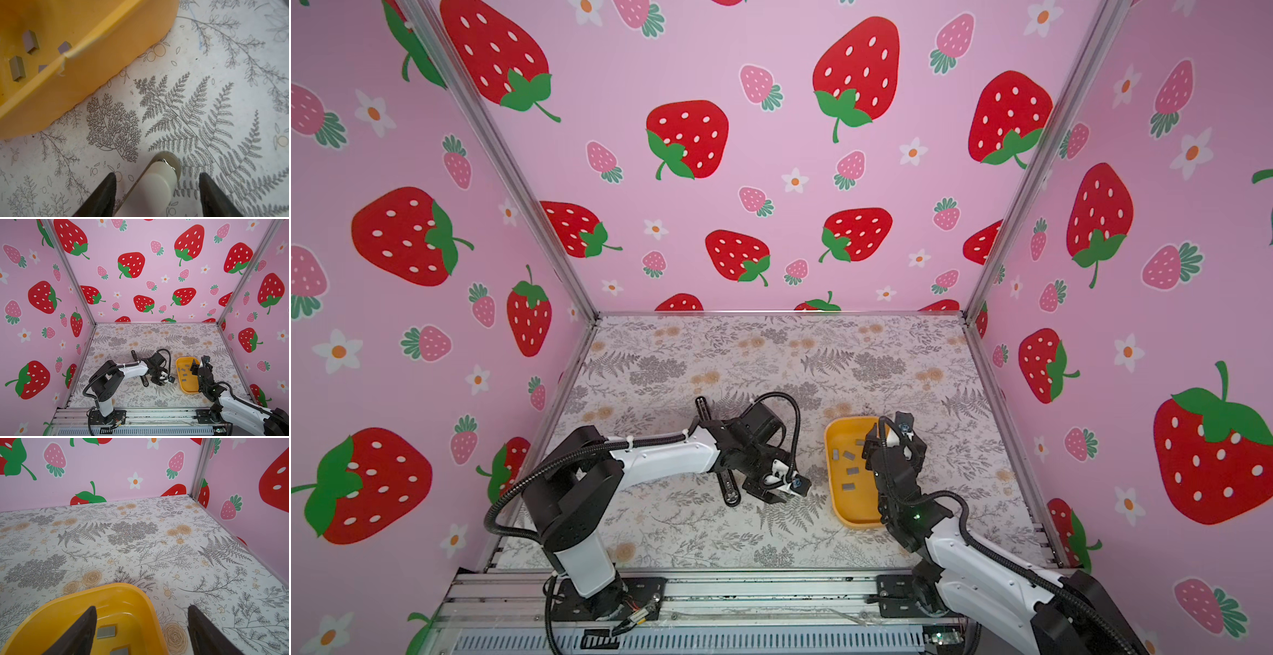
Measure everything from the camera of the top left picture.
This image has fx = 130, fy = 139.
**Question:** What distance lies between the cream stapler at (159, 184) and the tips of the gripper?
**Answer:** 1.3 cm

